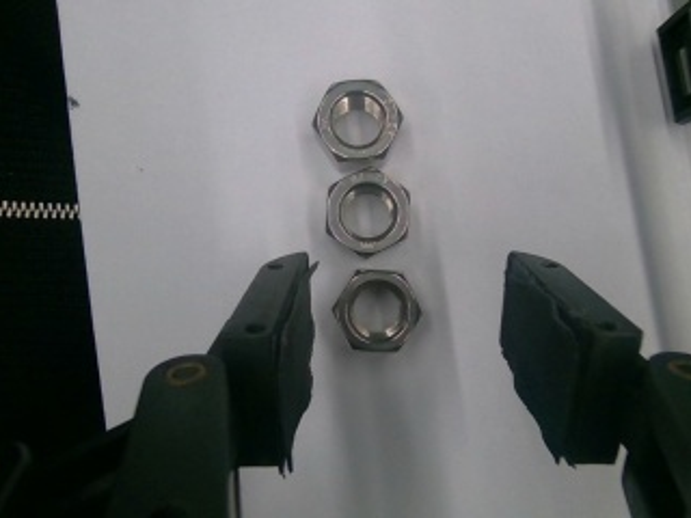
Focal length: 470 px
| camera depth of the surface at (52, 22) | 140 mm |
| the surface at (134, 182) camera range | 133 mm |
| the surface at (577, 303) camera distance | 75 mm |
| depth of the surface at (394, 318) | 129 mm |
| depth of the surface at (575, 320) | 71 mm |
